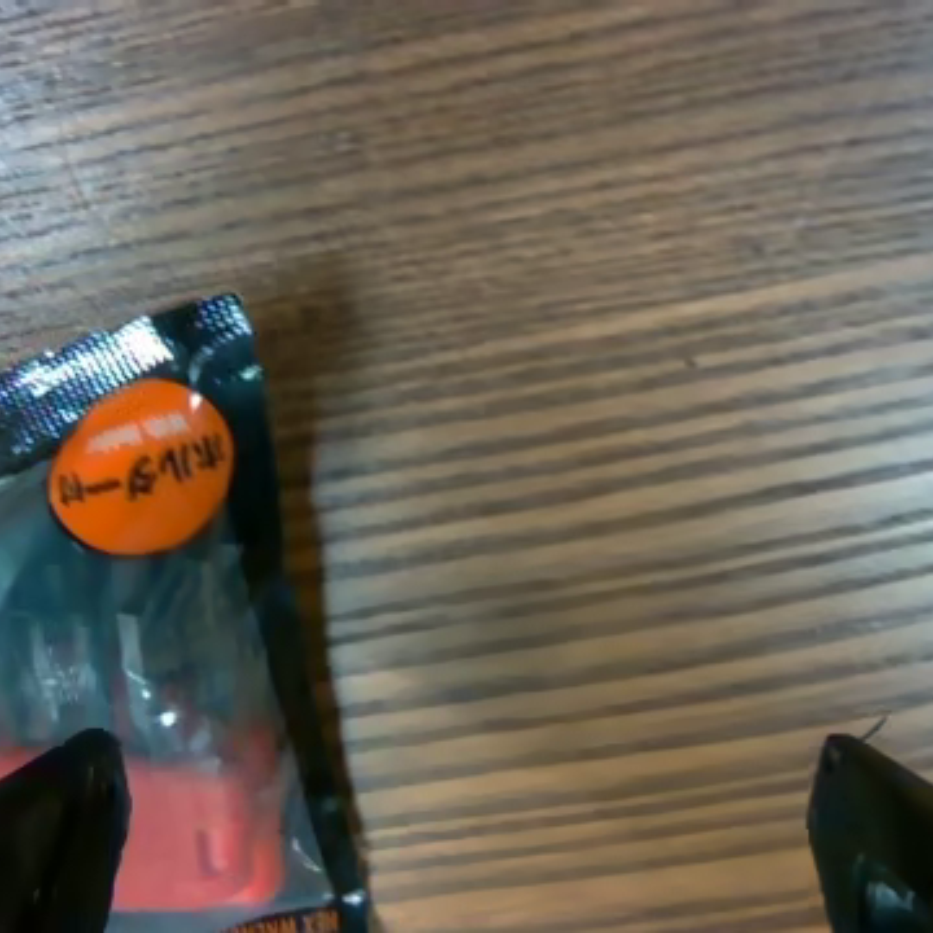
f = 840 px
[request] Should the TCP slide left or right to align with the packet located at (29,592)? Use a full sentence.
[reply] To center on the packet located at (29,592), the arm must translate left.
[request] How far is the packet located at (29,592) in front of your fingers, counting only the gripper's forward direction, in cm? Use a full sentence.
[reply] Ignoring sideways offset, the packet located at (29,592) is ahead of the fingertips along the gripper's axis by 1.1 centimetres.
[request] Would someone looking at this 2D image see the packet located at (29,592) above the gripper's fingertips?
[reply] Yes.
